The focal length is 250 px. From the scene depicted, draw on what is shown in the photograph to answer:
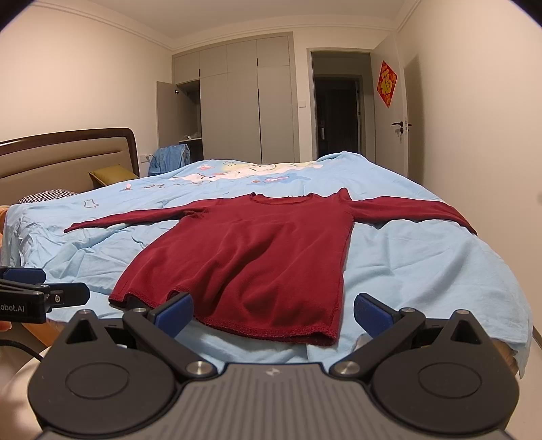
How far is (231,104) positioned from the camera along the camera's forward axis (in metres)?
2.927

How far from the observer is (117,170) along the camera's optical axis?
72.55 inches

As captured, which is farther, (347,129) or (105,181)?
(347,129)

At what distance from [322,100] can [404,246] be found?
436.7 cm

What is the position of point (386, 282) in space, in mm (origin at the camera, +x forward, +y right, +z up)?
(316, 152, -66)

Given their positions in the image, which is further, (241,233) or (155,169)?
(155,169)

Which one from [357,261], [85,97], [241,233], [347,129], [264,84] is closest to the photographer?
[357,261]

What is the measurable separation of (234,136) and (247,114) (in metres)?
0.336

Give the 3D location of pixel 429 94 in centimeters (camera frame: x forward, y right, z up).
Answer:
(188.8, 155.5, 141.0)

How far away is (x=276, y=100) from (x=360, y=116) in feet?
6.180

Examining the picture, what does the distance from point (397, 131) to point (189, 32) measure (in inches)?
120.29

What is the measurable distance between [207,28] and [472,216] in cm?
382.1

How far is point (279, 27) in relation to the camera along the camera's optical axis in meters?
2.448

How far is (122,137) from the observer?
2026 mm

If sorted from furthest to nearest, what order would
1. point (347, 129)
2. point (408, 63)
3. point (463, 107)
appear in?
point (347, 129)
point (408, 63)
point (463, 107)

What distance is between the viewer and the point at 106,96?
1883 millimetres

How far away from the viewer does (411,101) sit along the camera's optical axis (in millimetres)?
2327

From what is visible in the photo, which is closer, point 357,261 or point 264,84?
point 357,261

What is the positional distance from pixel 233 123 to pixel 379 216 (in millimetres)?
2970

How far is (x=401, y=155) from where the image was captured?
2.152m

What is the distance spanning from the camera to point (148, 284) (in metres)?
0.320

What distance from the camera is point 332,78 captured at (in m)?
3.580

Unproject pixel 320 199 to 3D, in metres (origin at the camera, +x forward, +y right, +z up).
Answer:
(0.680, 0.124, 0.097)
